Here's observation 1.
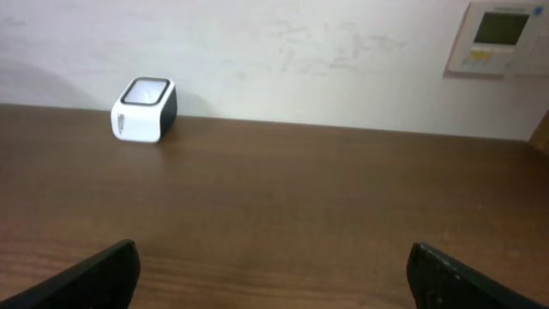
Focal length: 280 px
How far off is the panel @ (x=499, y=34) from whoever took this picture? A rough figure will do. about 53 cm
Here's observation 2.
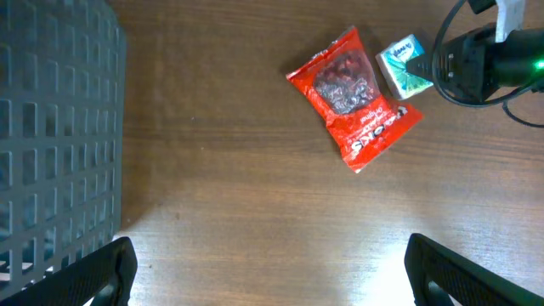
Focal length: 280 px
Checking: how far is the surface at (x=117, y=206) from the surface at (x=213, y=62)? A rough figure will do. about 25 cm
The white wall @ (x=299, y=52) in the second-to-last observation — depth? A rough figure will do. about 57 cm
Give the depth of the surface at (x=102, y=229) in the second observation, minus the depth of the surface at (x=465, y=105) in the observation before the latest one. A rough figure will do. -25 cm
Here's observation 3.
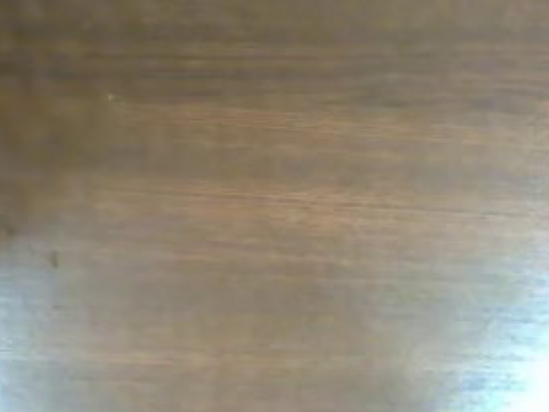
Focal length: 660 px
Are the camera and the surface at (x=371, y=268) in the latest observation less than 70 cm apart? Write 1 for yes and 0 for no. 1
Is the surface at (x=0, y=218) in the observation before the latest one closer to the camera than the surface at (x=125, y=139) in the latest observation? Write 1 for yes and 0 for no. 1
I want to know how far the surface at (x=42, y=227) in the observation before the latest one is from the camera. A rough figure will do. about 24 cm
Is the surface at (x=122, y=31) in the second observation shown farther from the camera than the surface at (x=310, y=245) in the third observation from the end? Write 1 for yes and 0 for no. 1
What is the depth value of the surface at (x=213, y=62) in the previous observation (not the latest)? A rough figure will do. about 40 cm
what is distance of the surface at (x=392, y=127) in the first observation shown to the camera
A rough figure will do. about 64 cm
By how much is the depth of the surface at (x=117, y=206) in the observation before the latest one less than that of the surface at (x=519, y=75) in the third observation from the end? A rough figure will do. 17 cm
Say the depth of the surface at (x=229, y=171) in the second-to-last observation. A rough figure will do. about 41 cm
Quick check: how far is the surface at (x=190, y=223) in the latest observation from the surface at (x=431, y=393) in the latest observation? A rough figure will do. about 19 cm
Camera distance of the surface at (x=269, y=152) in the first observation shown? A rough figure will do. about 52 cm
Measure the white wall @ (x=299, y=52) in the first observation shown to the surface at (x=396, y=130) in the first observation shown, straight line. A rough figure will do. about 29 cm
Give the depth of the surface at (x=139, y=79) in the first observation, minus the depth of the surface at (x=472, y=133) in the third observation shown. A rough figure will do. 16 cm
